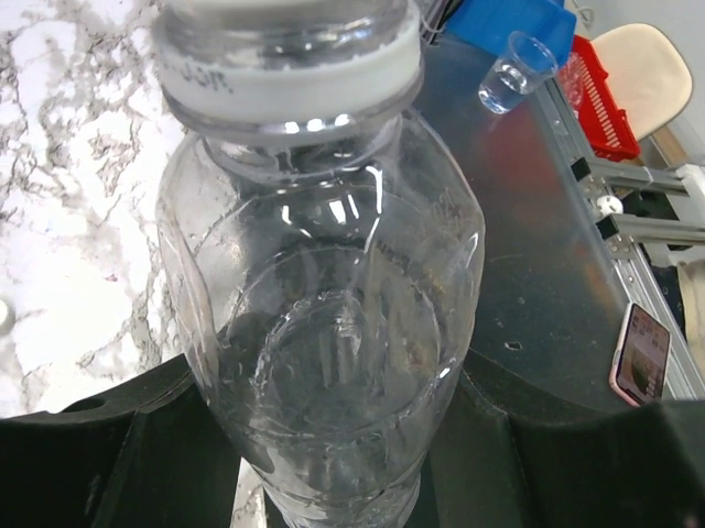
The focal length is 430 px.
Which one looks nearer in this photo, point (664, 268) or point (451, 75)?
point (451, 75)

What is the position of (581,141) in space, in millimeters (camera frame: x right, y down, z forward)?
(403, -229, 764)

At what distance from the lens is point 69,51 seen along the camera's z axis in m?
0.431

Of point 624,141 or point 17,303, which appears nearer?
point 17,303

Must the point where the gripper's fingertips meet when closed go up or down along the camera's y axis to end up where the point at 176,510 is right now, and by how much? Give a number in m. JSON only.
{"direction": "down", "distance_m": 0.026}

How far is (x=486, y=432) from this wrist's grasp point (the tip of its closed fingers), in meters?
0.086

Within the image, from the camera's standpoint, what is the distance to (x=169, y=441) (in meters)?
0.075

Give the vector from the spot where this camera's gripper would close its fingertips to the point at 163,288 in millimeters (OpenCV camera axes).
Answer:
(-157, -2, 217)

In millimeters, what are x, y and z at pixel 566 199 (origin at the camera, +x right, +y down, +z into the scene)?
(329, -109, 668)

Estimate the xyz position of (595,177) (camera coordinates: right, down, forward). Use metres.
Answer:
(0.393, -0.150, 0.701)

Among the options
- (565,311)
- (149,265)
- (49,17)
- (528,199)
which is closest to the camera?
(149,265)

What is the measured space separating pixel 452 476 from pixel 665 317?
0.705m

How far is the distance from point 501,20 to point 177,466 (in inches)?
32.00

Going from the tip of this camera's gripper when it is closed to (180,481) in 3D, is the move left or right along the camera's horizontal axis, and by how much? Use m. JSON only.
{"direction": "left", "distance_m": 0.026}

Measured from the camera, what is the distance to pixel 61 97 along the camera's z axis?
405 millimetres

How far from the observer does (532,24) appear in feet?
2.292

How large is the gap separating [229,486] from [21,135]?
1.341ft

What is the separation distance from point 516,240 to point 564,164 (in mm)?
232

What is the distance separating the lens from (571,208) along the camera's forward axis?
2.175 feet

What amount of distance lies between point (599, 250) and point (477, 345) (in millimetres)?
310

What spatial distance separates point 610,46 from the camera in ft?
4.240

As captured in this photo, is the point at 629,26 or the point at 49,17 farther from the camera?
the point at 629,26

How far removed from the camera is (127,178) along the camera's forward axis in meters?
0.397

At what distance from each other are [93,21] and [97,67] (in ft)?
0.222

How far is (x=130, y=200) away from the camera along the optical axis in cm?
38.9

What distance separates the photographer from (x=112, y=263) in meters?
0.359

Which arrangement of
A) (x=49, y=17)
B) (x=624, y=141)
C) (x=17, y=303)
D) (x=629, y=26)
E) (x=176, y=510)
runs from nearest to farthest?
(x=176, y=510)
(x=17, y=303)
(x=49, y=17)
(x=624, y=141)
(x=629, y=26)
